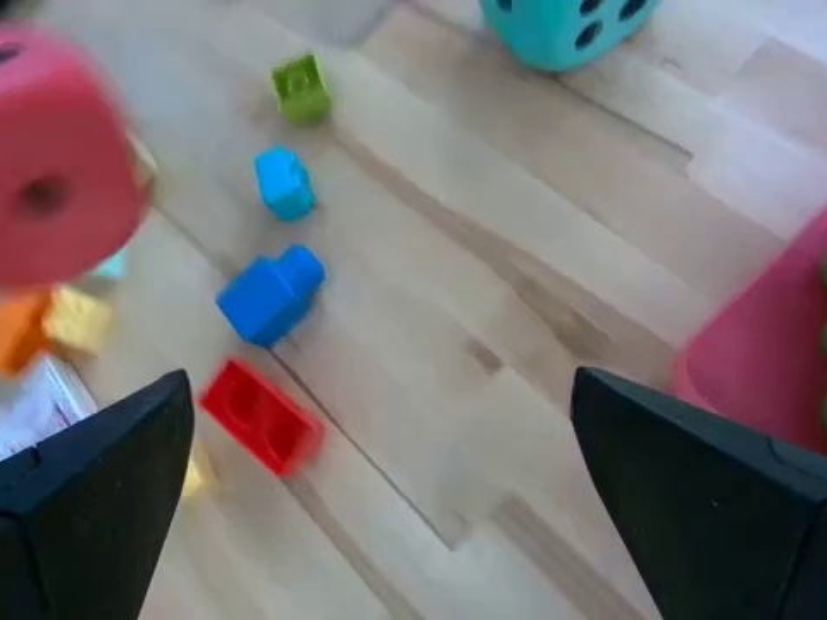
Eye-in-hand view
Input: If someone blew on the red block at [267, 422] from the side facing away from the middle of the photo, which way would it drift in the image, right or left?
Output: Right
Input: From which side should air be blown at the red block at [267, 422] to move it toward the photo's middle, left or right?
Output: Left
